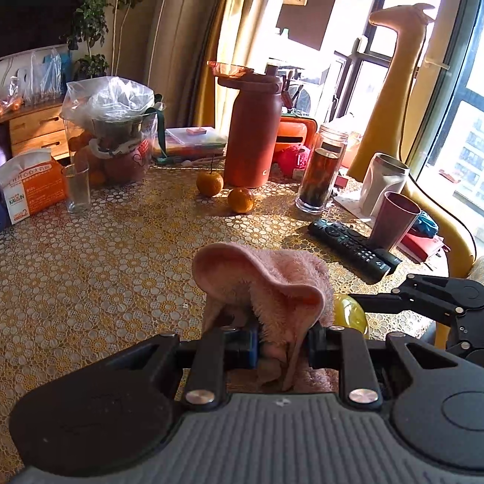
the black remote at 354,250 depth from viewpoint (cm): 46.0
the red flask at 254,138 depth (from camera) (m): 0.517
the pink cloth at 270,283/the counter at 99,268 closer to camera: pink cloth
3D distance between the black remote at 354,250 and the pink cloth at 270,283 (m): 0.361
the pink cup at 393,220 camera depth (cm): 46.6
